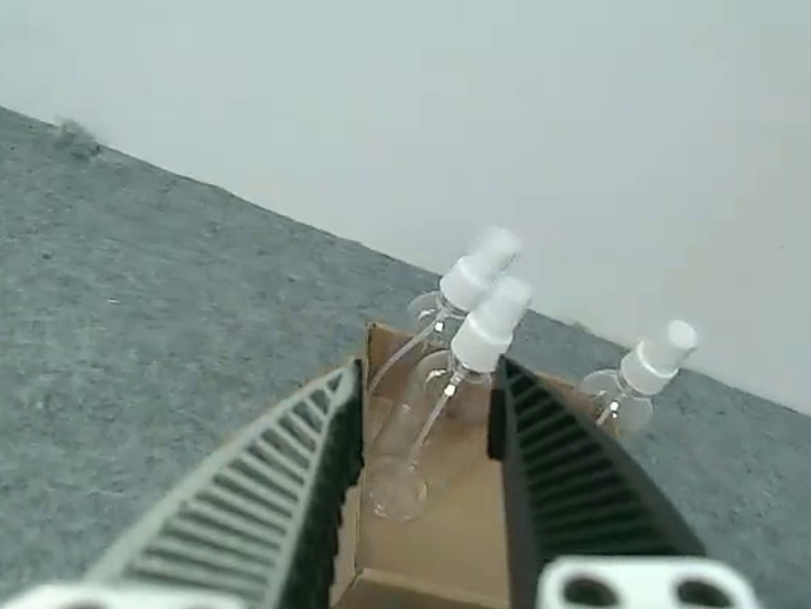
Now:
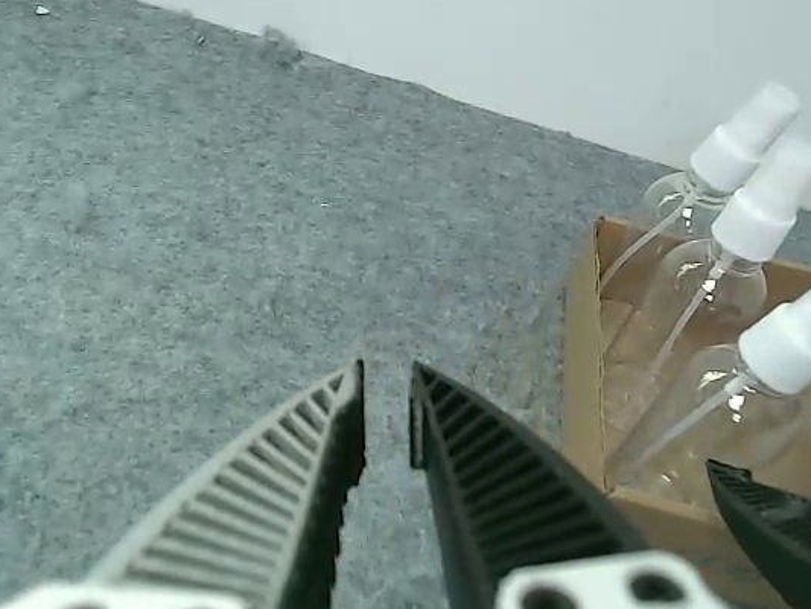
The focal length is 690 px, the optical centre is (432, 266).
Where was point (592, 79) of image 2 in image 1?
[380, 197]
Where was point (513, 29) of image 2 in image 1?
[311, 148]
